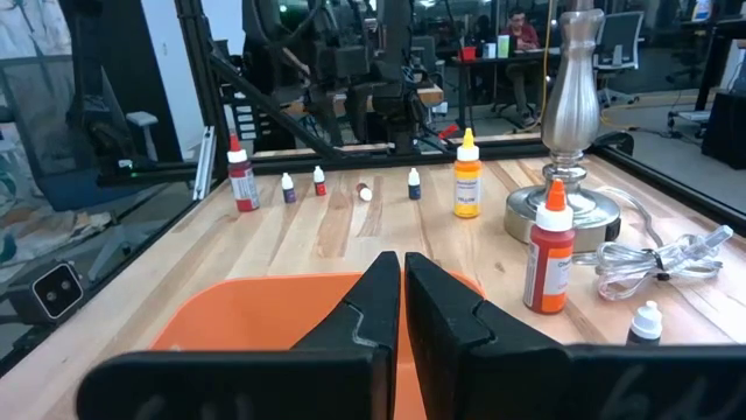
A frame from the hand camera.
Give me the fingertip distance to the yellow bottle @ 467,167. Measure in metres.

0.406

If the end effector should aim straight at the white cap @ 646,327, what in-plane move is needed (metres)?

right 0.186 and down 0.118

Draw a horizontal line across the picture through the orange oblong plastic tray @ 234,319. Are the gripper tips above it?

yes

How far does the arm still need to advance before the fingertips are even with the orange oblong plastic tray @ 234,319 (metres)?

0.137

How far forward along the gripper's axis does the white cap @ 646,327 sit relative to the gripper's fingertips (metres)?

0.126

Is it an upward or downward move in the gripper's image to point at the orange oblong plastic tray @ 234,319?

down

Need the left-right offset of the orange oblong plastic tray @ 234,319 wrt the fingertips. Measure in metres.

left 0.111

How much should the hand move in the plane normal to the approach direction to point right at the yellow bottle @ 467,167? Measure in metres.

right 0.114 and down 0.068

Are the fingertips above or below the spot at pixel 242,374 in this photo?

above

